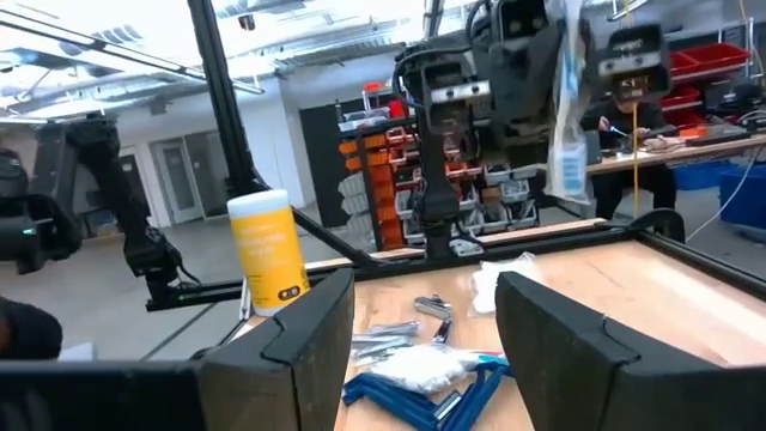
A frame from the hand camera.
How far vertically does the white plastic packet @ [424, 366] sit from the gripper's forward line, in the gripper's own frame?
Down by 24.1 centimeters

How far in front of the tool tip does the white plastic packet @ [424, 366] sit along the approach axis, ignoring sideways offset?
About 23.6 centimeters

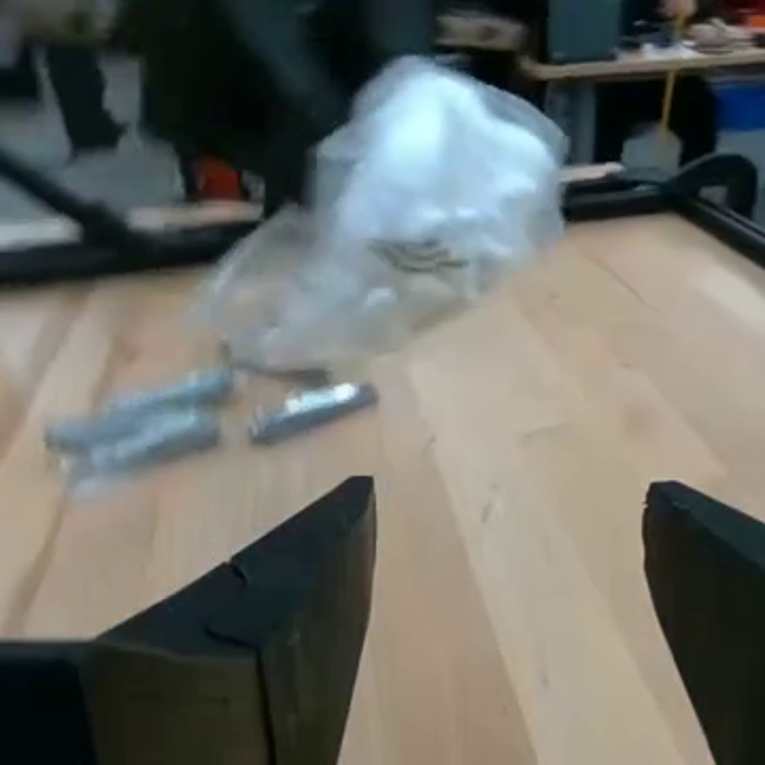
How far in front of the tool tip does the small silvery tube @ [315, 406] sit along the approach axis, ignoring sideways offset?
About 27.1 centimeters

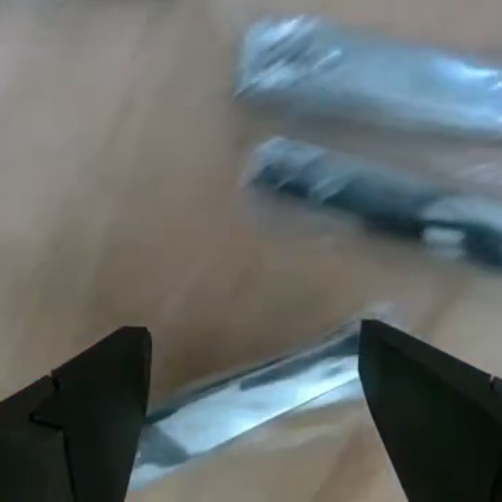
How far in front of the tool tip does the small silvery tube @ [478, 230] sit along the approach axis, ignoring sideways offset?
About 0.8 centimeters

